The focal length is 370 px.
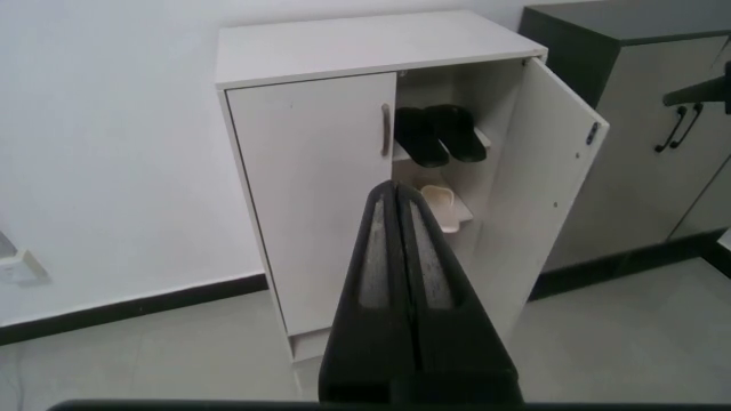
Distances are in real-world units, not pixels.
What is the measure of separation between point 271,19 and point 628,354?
138.9 centimetres

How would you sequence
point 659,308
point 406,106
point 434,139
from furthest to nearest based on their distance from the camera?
point 659,308 → point 406,106 → point 434,139

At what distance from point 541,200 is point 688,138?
0.56m

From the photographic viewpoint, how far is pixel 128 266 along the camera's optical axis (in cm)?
109.3

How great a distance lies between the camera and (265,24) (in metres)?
0.79

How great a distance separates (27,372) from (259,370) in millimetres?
672

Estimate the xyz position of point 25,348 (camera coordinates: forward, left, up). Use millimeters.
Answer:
(1135, 1034, -423)

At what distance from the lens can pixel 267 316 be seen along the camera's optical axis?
1.22 metres

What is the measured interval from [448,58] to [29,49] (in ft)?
2.58

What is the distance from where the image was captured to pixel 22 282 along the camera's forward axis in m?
1.03

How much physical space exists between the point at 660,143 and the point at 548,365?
2.303 feet

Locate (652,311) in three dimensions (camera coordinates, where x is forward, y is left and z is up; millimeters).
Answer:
(1278, -993, -348)

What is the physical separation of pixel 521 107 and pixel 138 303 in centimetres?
122.4

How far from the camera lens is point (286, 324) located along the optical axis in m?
0.96

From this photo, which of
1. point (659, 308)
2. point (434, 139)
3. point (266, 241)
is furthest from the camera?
point (659, 308)

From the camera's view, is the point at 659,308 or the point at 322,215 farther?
the point at 659,308

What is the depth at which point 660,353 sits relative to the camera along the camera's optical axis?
1170 mm

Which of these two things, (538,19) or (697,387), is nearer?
(538,19)

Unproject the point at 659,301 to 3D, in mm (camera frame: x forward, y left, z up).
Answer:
(1304, -1037, -323)

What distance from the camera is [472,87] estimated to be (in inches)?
35.99

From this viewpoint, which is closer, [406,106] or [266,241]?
[266,241]

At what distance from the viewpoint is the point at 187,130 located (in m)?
0.89

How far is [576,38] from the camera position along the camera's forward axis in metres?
0.79
